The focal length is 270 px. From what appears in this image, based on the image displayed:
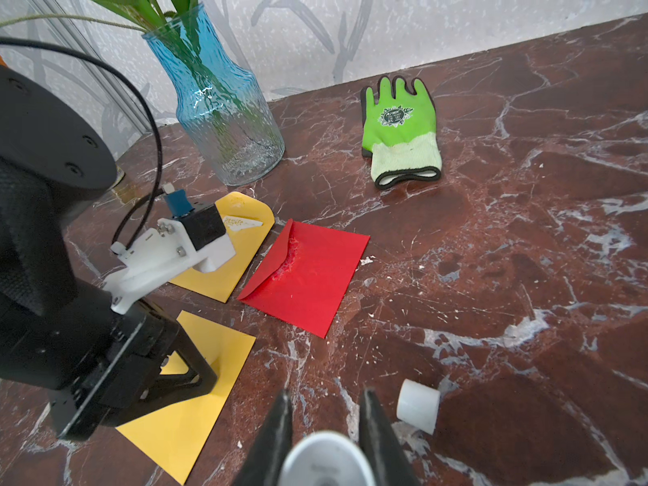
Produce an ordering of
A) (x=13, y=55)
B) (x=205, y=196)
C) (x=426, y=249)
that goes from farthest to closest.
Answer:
(x=13, y=55), (x=205, y=196), (x=426, y=249)

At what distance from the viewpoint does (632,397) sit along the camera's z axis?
15.8cm

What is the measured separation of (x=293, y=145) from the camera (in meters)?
0.458

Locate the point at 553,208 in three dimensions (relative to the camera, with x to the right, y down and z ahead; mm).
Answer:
(204, -28, 243)

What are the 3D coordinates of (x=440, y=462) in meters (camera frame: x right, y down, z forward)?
(0.072, 0.125, 0.167)

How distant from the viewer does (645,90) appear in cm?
29.1

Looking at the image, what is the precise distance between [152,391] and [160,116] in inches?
31.25

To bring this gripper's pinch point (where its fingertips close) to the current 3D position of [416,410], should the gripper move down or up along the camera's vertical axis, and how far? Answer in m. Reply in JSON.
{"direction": "down", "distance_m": 0.044}

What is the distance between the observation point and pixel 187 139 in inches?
24.64

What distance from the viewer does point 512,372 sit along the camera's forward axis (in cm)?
18.2

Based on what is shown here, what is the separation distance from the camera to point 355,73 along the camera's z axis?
1.831 ft

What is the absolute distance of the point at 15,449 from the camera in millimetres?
270

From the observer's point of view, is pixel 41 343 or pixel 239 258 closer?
pixel 41 343

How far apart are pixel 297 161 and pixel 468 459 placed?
376mm

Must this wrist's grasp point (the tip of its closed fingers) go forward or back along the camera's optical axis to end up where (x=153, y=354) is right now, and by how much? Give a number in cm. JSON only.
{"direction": "forward", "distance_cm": 7.9}

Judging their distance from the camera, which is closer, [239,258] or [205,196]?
[239,258]

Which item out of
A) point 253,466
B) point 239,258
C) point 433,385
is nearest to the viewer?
point 253,466

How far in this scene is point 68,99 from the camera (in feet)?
2.162

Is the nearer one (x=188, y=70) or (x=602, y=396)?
(x=602, y=396)

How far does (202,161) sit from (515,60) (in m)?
0.542

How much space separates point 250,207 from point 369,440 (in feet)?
1.061

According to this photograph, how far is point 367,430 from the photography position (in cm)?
7.5

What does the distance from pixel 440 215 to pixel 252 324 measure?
0.704 ft

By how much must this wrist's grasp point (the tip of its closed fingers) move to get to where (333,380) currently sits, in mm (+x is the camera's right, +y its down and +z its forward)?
(7, 49, 119)

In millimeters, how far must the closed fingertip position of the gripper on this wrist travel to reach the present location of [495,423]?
140

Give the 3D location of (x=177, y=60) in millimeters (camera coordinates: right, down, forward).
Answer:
(-179, -207, 334)

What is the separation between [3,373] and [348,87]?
55.6 centimetres
